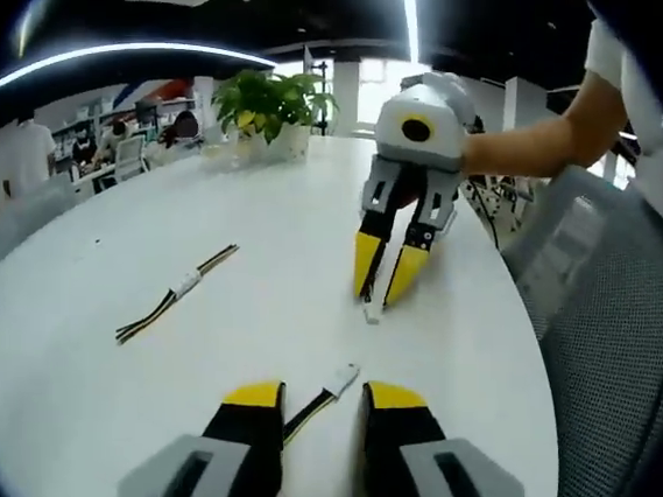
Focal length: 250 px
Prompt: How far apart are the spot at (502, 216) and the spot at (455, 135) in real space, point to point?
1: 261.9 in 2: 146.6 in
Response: 2

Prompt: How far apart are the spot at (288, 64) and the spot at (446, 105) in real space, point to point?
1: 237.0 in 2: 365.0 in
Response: 1

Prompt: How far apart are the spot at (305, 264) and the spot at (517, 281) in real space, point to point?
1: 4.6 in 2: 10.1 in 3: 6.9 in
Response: 2

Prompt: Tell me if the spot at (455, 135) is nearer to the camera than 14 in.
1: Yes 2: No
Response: 1

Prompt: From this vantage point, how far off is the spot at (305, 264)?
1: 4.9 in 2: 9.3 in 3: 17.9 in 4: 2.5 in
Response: 2

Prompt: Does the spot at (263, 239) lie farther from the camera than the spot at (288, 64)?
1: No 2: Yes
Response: 1

